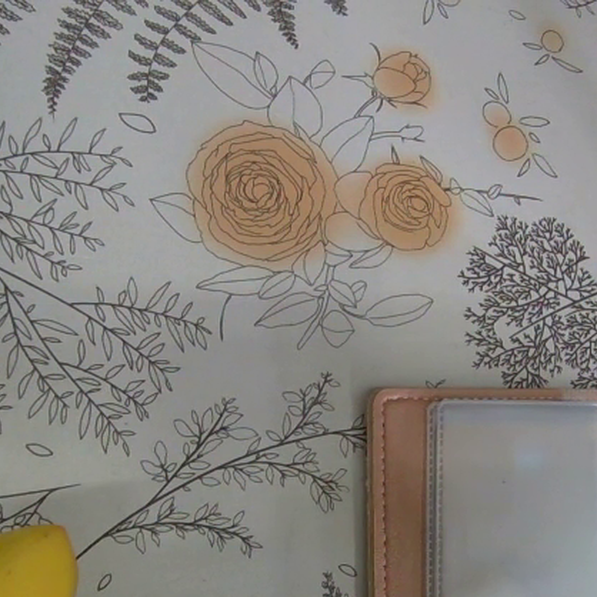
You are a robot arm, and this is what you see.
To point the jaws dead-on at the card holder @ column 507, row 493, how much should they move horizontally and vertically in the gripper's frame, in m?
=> right by 0.046 metres, down by 0.035 metres
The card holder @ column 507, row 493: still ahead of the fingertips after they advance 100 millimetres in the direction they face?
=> no
